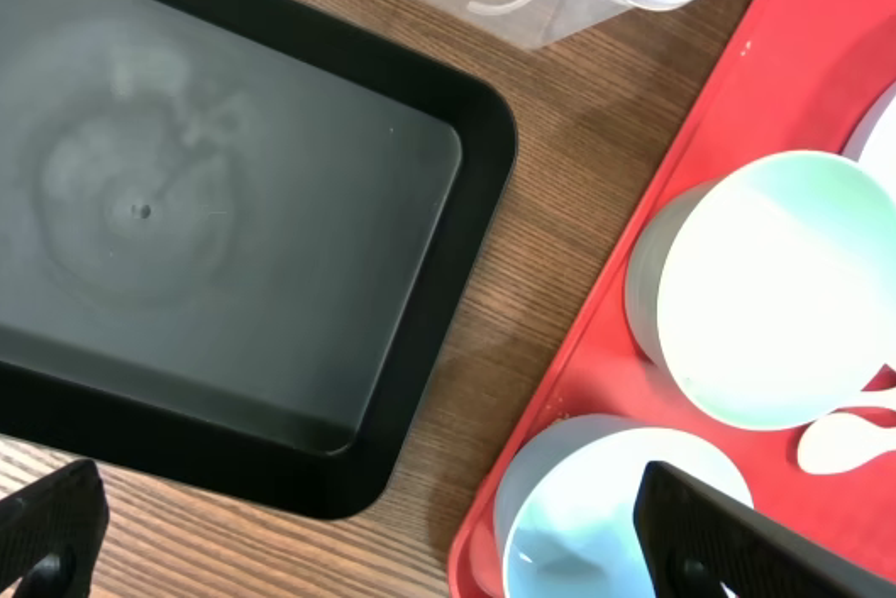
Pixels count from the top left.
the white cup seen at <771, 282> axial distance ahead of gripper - 178 millimeters
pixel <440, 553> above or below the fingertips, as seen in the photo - below
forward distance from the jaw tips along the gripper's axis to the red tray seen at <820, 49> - 217 millimeters
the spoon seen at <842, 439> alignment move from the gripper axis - right by 252 millimeters, down by 127 millimeters
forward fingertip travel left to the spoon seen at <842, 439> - 158 millimeters
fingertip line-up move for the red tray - right by 215 millimeters, up by 63 millimeters
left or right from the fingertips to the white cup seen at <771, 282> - right
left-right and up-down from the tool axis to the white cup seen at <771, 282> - right by 199 millimeters, down by 43 millimeters
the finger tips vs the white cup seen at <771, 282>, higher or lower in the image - lower
